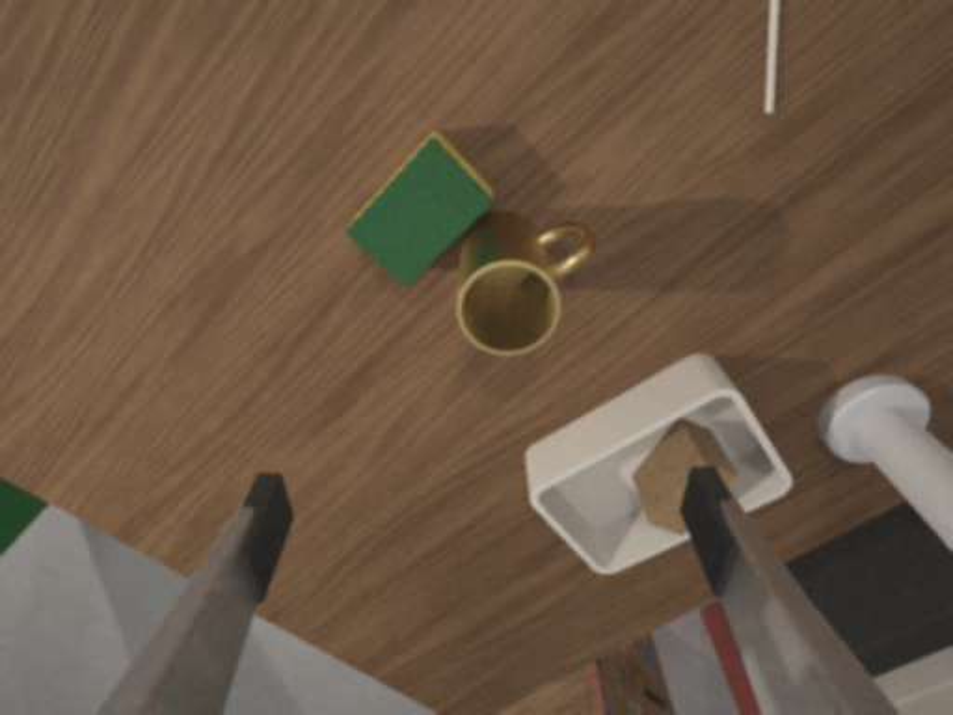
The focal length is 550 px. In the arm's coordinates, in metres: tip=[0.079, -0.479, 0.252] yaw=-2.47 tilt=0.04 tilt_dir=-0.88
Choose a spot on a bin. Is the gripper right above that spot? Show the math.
Bin: pixel (609, 485)
Where the gripper would land: (480, 215)
Gap right in the image: about 0.129 m
Gap up in the image: about -0.291 m
Image right, in the arm's axes = (cos(yaw), sin(yaw)) = (cos(-2.47), sin(-2.47)) = (-0.783, -0.622)
Image up, in the arm's axes = (-sin(yaw), cos(yaw)) = (0.622, -0.783)
Move = gap right * image right + gap up * image up = 0.129 * (-0.783, -0.622) + (-0.291) * (0.622, -0.783) = (-0.282, 0.148) m
Goal = tip + move = (0.079, -0.479) + (-0.282, 0.148) = (-0.203, -0.331) m
Length of the move = sqrt((-0.282)^2 + 0.148^2) = 0.318 m
Lined up (within 0.02 m)? 0.318 >= 0.02, so no
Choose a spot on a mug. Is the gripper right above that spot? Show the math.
Mug: pixel (514, 293)
Where the gripper would land: (480, 215)
Gap right in the image: about 0.026 m
Gap up in the image: about -0.067 m
Image right, in the arm's axes = (cos(yaw), sin(yaw)) = (cos(-2.47), sin(-2.47)) = (-0.783, -0.622)
Image up, in the arm's axes = (-sin(yaw), cos(yaw)) = (0.622, -0.783)
Move = gap right * image right + gap up * image up = 0.026 * (-0.783, -0.622) + (-0.067) * (0.622, -0.783) = (-0.062, 0.036) m
Goal = tip + move = (0.079, -0.479) + (-0.062, 0.036) = (0.017, -0.443) m
Length of the move = sqrt((-0.062)^2 + 0.036^2) = 0.072 m
Lined up (within 0.02 m)? 0.072 >= 0.02, so no
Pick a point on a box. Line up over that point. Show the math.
Box: pixel (672, 468)
Where the gripper would land: (480, 215)
Gap right in the image: about 0.171 m
Gap up in the image: about -0.233 m
Image right, in the arm's axes = (cos(yaw), sin(yaw)) = (cos(-2.47), sin(-2.47)) = (-0.783, -0.622)
Image up, in the arm's axes = (-sin(yaw), cos(yaw)) = (0.622, -0.783)
Move = gap right * image right + gap up * image up = 0.171 * (-0.783, -0.622) + (-0.233) * (0.622, -0.783) = (-0.279, 0.076) m
Goal = tip + move = (0.079, -0.479) + (-0.279, 0.076) = (-0.200, -0.403) m
Length of the move = sqrt((-0.279)^2 + 0.076^2) = 0.289 m
Lined up to begin with (within 0.02 m)? 0.289 >= 0.02, so no
